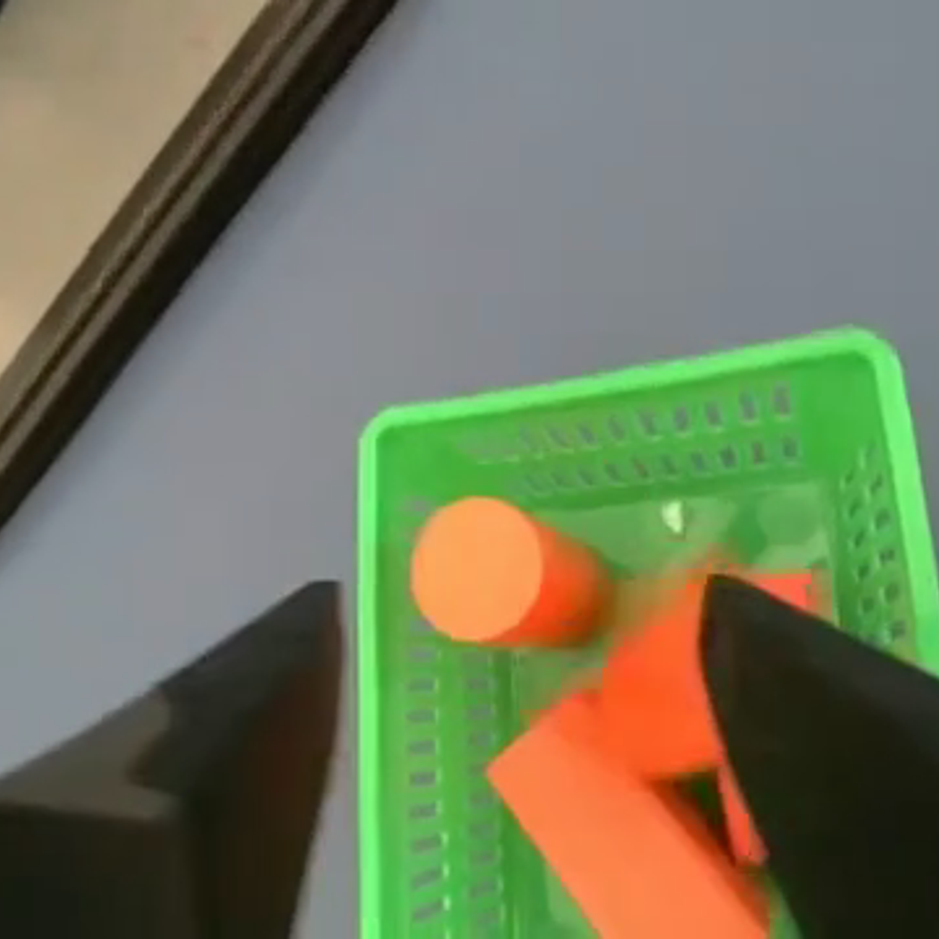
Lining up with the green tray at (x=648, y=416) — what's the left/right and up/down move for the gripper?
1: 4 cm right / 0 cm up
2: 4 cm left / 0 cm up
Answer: 1
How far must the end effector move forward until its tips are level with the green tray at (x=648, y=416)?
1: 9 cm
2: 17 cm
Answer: 1
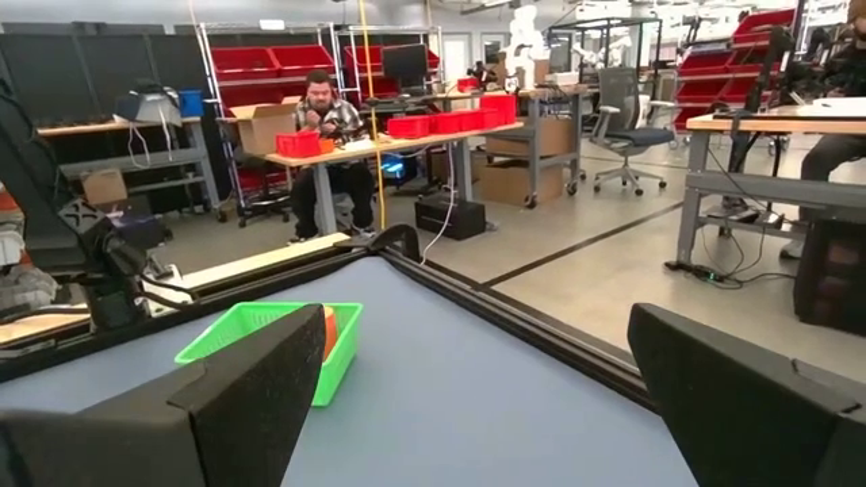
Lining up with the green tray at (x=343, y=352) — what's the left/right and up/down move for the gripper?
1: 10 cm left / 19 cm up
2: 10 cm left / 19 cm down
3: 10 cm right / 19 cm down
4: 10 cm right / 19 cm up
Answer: 2
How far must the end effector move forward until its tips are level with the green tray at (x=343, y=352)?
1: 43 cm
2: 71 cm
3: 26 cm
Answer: 3
